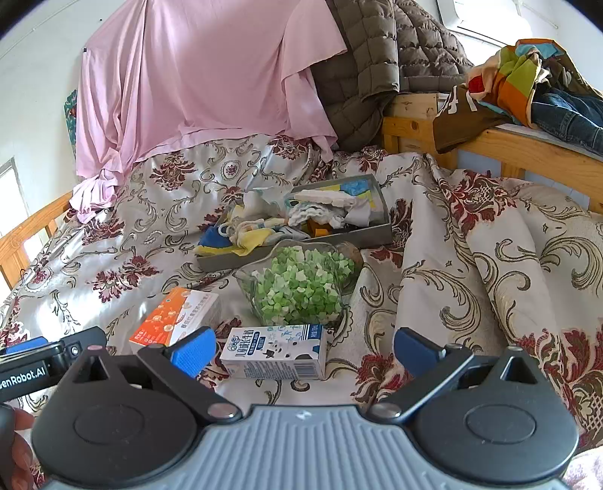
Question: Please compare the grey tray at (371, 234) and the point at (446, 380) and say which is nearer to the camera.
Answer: the point at (446, 380)

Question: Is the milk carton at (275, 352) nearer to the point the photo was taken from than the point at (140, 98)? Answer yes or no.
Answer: yes

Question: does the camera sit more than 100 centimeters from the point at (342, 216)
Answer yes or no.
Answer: no

